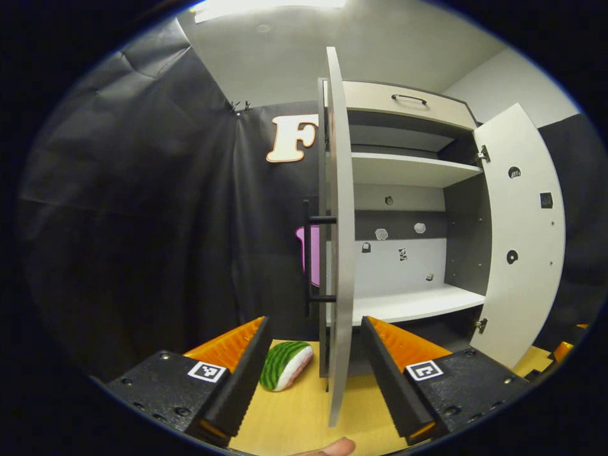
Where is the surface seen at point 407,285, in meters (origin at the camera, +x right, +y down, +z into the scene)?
(0.398, 0.252, 0.680)

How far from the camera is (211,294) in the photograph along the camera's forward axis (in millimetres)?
660

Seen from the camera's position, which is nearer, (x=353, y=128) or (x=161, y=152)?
(x=161, y=152)

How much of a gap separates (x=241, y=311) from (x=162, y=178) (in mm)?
715

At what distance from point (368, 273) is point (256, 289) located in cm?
48.1

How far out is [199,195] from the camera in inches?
24.50

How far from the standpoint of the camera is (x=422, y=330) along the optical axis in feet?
2.040

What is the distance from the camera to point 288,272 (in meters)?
0.832

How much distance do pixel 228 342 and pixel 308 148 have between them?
2.903ft

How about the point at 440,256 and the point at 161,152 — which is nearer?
the point at 161,152

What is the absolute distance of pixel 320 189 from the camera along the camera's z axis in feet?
1.349

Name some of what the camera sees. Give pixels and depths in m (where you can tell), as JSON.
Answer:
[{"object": "yellow table", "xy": [296, 418]}, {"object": "green-striped melon-slice toy", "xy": [287, 366], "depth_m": 0.501}, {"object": "dark handle", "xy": [409, 97], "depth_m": 0.418}]

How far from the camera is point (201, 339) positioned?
53.1 centimetres

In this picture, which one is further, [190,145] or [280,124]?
[280,124]

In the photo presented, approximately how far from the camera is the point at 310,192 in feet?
2.747

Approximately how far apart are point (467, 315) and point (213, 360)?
29.46 inches

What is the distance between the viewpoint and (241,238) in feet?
2.779

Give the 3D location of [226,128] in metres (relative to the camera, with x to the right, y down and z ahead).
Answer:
(-0.362, -0.515, 0.780)
